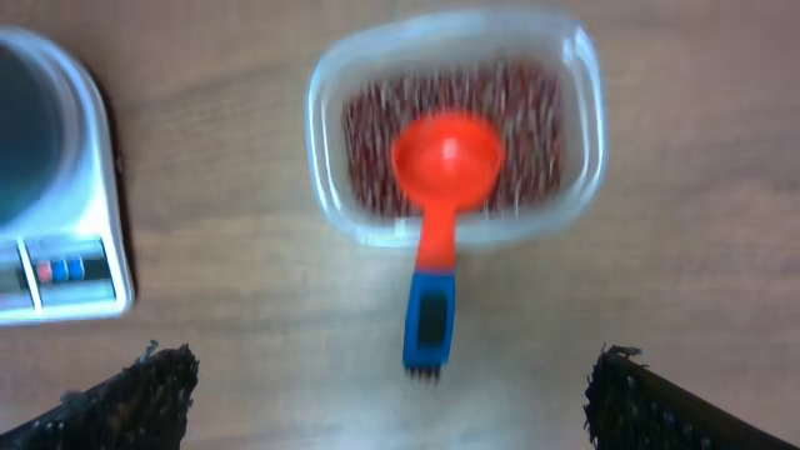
1. Please give the horizontal and the vertical move that line up the jaws with the orange scoop. I need it in cm.
right 3.1 cm, up 0.8 cm
2. How long is a straight line from the fingertips to the scale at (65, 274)? I need it in cm.
~34.1 cm
3. Is the orange scoop still farther away than 30 cm along the line the tool tip is pointing?
no
